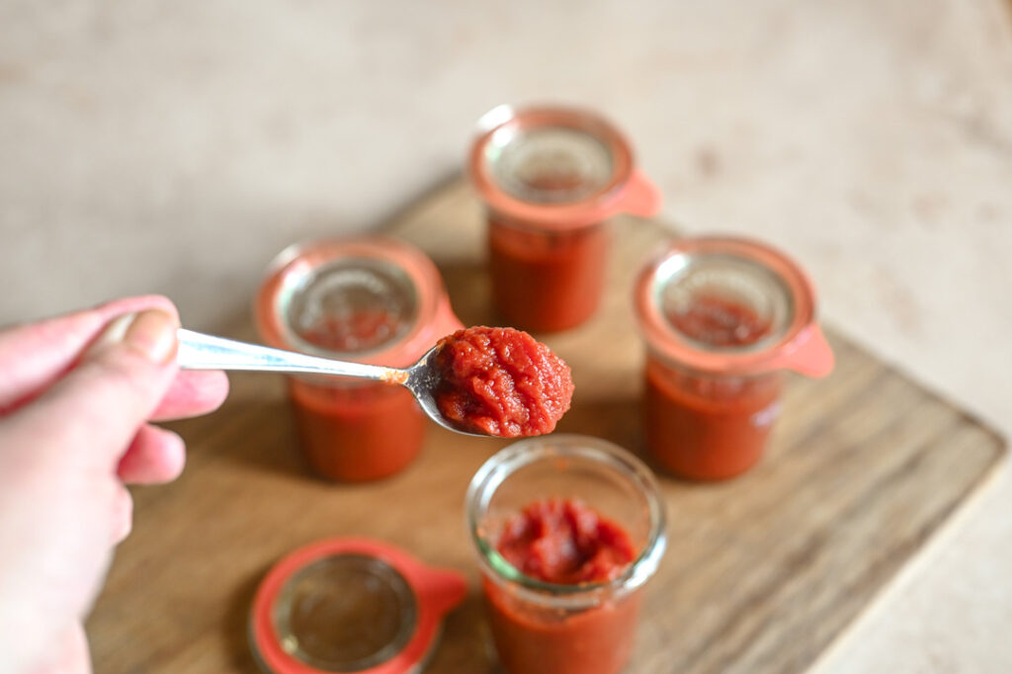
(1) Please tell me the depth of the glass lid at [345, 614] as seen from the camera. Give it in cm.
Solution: Roughly 63.8 cm.
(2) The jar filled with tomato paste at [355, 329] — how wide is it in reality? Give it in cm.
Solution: Roughly 7.1 cm.
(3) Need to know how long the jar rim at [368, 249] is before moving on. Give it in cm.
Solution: Roughly 7.0 cm.
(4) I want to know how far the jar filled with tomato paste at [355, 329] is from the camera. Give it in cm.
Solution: Roughly 66.4 cm.
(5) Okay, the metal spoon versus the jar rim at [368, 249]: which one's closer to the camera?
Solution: The metal spoon.
